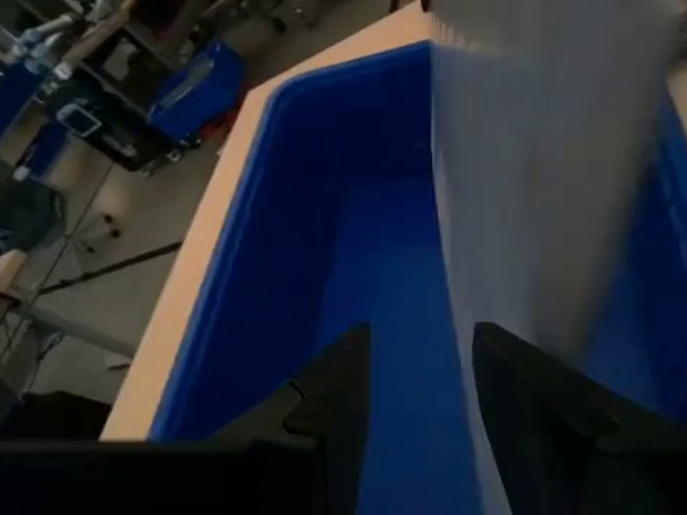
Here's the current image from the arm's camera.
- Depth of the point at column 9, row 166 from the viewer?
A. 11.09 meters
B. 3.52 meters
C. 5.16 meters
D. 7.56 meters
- B.
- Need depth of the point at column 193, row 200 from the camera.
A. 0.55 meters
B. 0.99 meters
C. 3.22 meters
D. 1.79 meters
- C.
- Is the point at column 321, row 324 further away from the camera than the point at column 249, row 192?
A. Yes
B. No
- A.
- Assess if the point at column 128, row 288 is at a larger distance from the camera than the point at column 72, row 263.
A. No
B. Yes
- A.
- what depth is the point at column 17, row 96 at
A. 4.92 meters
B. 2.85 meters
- A.
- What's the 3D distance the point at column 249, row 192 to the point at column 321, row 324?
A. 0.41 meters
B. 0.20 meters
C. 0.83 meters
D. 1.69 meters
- B.
